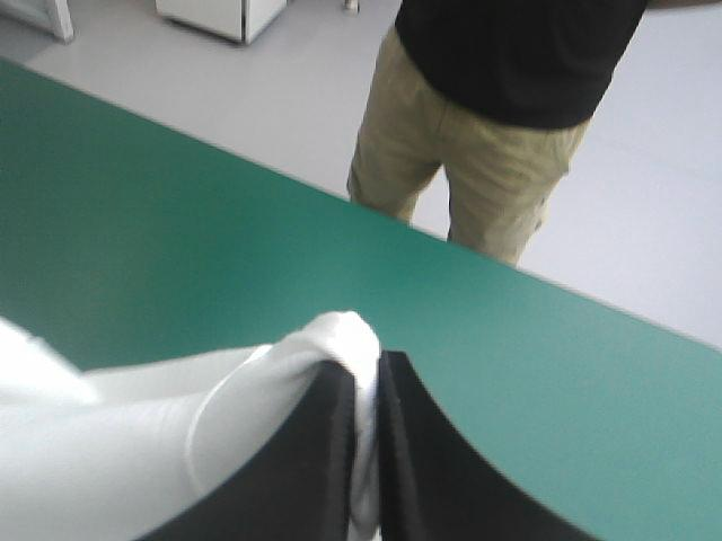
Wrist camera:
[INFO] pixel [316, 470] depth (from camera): 0.074 meters.
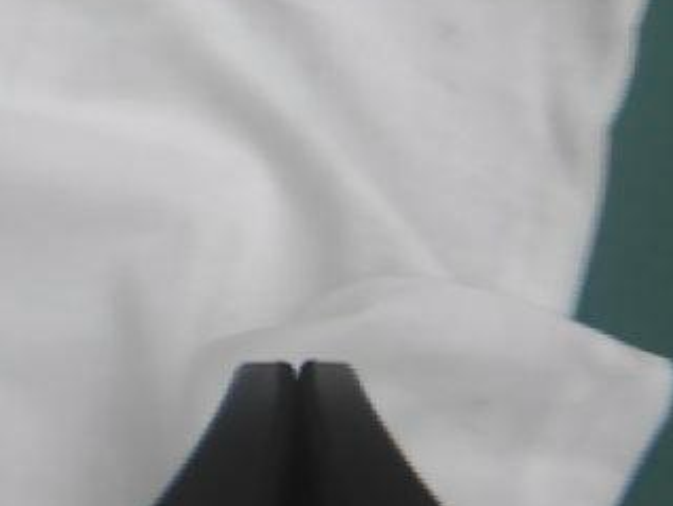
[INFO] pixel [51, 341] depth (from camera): 0.223 meters.
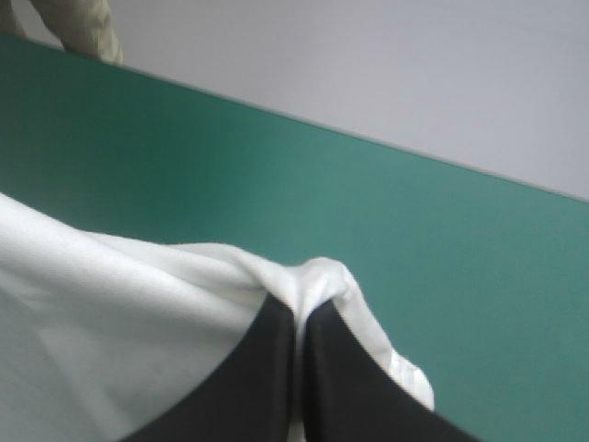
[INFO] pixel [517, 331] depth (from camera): 0.460 meters.
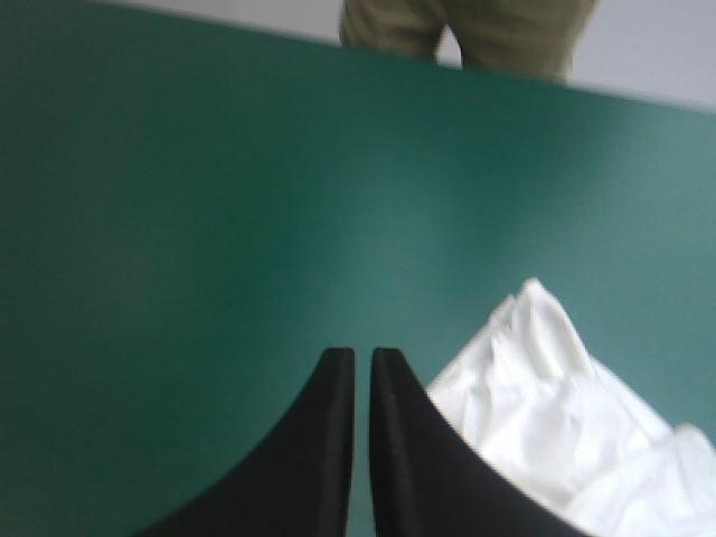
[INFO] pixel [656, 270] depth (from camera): 0.473 meters.
